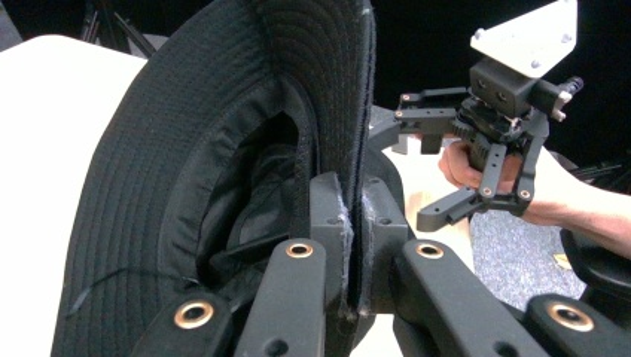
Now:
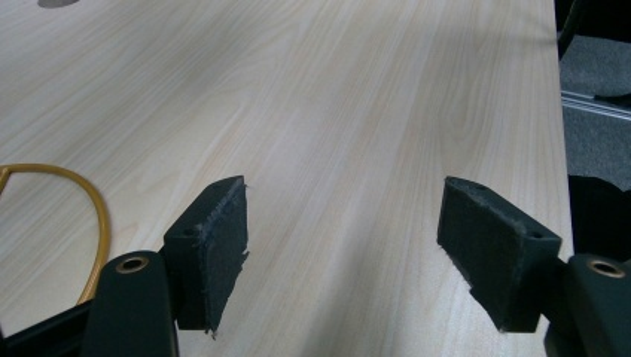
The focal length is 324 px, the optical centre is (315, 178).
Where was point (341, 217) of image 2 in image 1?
out of view
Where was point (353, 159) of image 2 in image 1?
out of view
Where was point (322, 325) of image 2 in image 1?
out of view
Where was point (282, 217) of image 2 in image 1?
out of view
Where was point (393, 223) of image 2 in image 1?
out of view
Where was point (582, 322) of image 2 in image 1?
on the gripper
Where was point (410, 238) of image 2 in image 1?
out of view
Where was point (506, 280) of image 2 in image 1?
on the gripper
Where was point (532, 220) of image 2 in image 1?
on the gripper
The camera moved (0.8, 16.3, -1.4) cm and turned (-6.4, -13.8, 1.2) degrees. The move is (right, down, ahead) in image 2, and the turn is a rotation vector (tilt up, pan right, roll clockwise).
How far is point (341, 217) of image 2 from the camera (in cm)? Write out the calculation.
In image 1: out of view, so can't triangulate
Estimated depth ≈ 19.1 cm
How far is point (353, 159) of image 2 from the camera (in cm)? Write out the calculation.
In image 1: out of view, so can't triangulate
Estimated depth ≈ 21.7 cm
